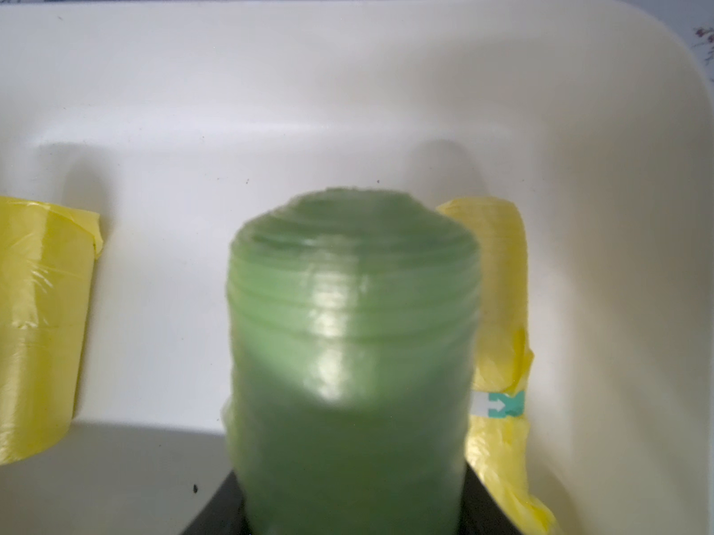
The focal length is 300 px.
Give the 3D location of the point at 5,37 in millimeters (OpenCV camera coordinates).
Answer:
(-157, -96, 131)

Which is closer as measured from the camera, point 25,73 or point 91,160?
point 25,73

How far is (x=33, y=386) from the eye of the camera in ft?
0.505

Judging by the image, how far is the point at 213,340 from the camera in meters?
0.184

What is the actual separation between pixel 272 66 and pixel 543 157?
0.495 ft

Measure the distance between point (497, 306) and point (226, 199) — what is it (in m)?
0.159

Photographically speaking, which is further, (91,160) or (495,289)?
(91,160)

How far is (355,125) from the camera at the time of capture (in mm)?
176

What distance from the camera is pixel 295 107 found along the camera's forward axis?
178mm

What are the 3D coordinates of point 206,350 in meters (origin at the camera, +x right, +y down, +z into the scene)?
(-0.092, 0.047, 0.184)

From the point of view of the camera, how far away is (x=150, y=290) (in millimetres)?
186

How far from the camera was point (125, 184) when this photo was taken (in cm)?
18.5

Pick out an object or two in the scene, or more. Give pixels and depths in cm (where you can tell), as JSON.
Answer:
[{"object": "pale green roll", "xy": [354, 347]}, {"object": "yellow roll", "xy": [497, 287], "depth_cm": 13.2}]

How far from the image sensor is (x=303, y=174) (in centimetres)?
17.9

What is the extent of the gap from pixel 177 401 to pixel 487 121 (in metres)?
0.241

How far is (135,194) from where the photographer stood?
185 millimetres

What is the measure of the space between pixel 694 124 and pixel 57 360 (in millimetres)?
314

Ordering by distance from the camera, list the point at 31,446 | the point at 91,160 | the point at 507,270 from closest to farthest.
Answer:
the point at 507,270
the point at 31,446
the point at 91,160
